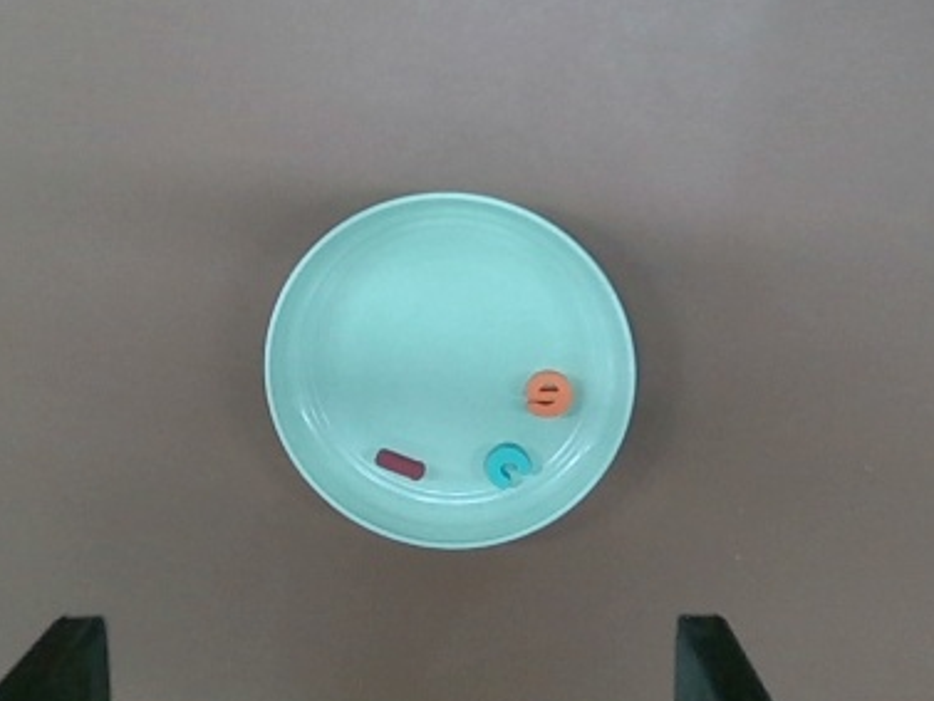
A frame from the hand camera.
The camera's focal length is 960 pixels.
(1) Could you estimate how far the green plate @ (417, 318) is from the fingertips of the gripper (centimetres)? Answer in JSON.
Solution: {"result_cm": 37.0}
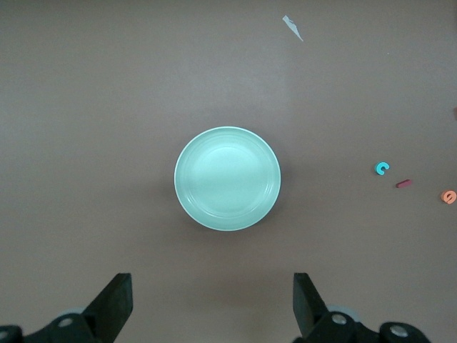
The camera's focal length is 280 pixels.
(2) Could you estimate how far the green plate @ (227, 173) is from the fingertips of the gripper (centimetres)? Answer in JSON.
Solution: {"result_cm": 37.9}
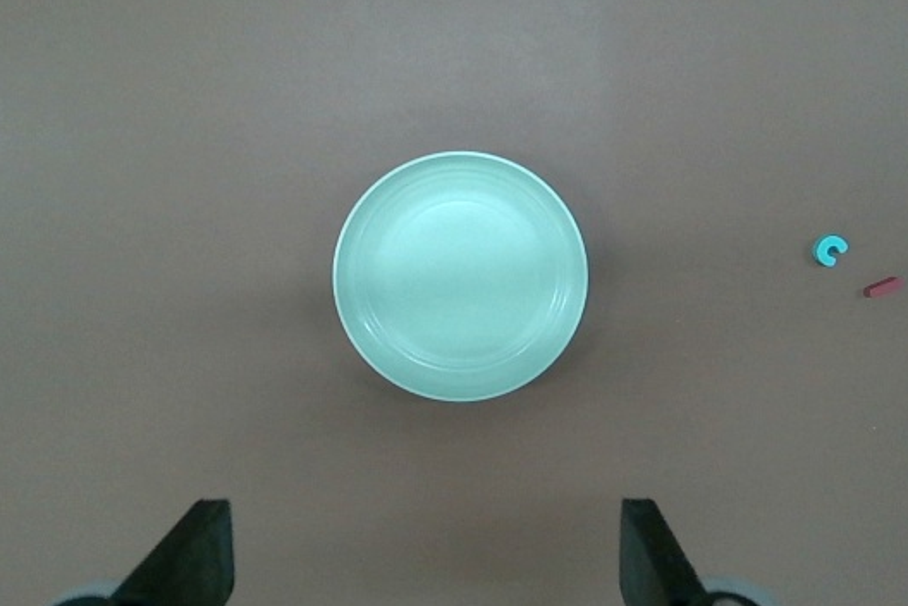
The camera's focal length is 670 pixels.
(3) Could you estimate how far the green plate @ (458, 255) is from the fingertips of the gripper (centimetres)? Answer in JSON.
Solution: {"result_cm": 38.1}
